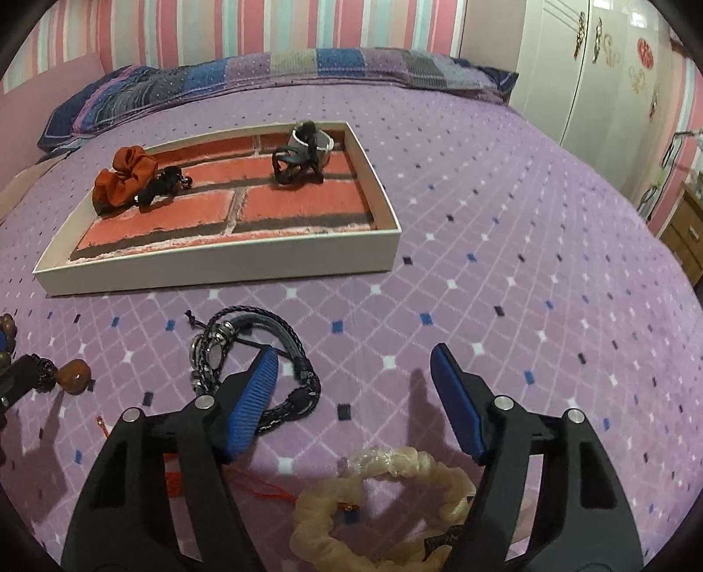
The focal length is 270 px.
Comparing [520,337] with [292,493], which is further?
[520,337]

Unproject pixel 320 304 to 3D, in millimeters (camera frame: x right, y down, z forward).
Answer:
(-18, 15, 164)

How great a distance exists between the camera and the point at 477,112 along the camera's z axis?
2.039 feet

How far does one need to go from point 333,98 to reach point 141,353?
0.663 metres

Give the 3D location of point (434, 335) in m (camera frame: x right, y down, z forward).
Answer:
(0.048, 0.032, 0.150)

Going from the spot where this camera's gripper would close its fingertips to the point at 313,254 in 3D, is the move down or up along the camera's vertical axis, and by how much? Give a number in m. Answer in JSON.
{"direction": "up", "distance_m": 0.052}

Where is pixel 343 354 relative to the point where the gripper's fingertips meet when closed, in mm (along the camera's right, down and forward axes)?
(-5, 3, 12)

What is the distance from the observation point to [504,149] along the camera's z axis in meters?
0.396

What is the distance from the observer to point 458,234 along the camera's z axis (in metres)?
0.214

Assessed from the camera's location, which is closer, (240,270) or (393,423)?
(393,423)

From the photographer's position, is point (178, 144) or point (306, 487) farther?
point (178, 144)

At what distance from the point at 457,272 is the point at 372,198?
91 millimetres

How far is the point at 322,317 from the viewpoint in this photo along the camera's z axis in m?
0.157

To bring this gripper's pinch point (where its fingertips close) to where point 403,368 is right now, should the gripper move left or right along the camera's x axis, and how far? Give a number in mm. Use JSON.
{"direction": "right", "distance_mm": 26}

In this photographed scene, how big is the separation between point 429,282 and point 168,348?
0.172 meters

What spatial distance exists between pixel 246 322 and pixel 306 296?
0.135ft

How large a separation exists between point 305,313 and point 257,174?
0.626ft

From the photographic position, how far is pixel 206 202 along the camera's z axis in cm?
23.2

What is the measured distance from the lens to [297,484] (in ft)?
0.302

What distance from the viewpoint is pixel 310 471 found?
0.097 meters

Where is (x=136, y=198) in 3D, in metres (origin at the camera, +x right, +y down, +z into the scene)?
(-0.240, -0.091, 0.224)

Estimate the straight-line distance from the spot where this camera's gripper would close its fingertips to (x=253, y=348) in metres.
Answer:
0.055

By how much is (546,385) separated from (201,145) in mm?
437

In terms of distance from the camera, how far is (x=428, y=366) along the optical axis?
0.447 ft

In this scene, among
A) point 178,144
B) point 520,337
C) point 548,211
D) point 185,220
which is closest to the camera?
point 520,337

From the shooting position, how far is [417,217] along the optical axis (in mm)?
227

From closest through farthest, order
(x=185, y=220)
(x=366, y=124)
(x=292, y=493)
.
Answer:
(x=292, y=493) → (x=185, y=220) → (x=366, y=124)
